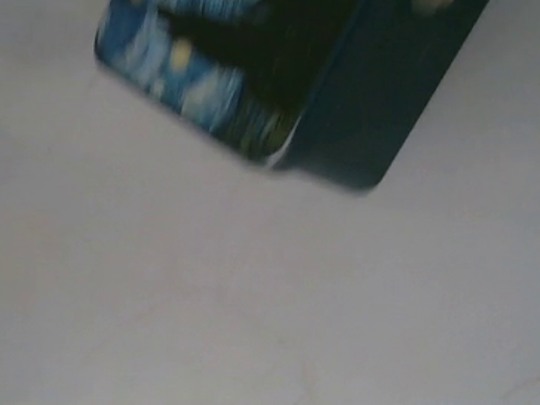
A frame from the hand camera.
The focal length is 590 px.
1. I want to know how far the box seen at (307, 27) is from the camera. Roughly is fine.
roughly 20 centimetres
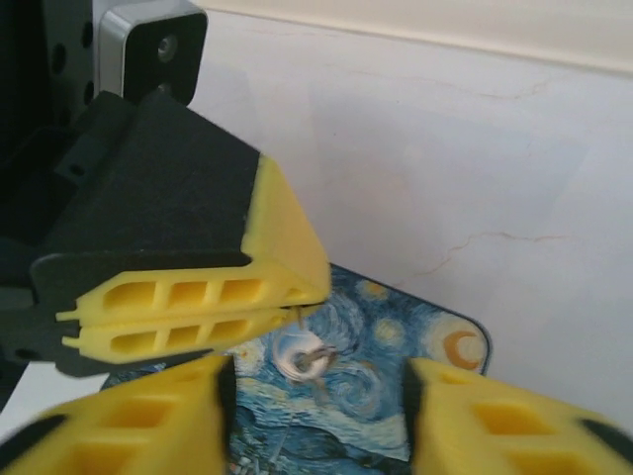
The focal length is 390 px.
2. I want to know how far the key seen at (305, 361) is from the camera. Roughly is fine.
roughly 20 centimetres
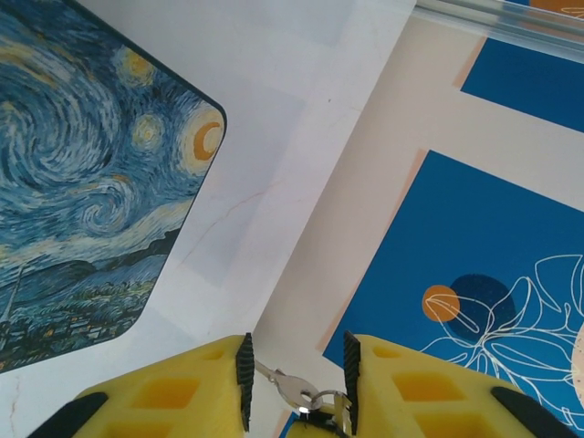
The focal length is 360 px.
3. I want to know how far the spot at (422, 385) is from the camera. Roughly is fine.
roughly 7 centimetres
